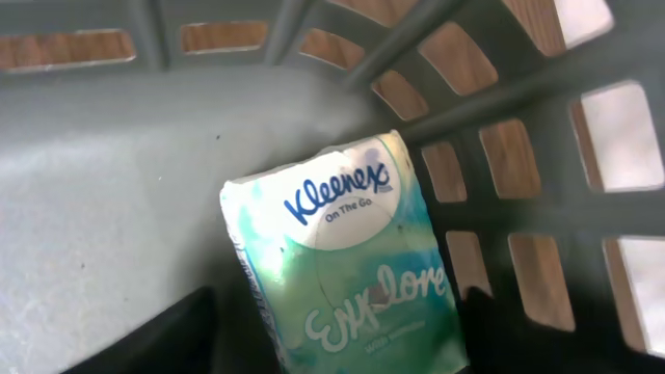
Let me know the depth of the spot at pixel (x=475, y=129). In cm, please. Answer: 9.1 cm.
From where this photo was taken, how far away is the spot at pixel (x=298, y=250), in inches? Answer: 3.2 in.
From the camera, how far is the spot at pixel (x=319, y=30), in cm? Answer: 8.7 cm.
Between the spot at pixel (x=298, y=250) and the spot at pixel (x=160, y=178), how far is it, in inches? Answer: 1.7 in.
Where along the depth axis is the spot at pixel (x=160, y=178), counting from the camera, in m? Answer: 0.091 m.
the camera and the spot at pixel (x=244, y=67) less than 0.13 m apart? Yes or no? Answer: Yes.
